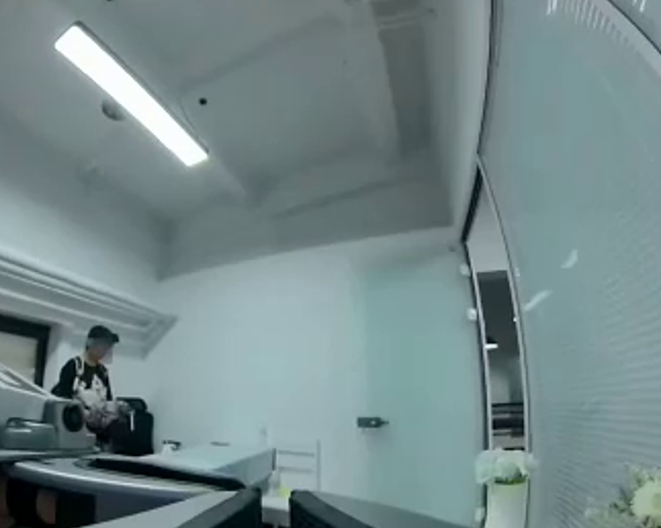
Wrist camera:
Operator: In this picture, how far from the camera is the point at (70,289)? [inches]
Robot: 78.1in
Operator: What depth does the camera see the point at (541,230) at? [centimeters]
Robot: 103.2cm
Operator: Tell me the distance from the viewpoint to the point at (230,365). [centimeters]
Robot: 254.2cm
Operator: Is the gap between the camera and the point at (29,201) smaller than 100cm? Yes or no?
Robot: no
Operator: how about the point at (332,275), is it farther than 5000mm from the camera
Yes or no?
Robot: no
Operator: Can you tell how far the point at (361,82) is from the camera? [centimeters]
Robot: 225.5cm
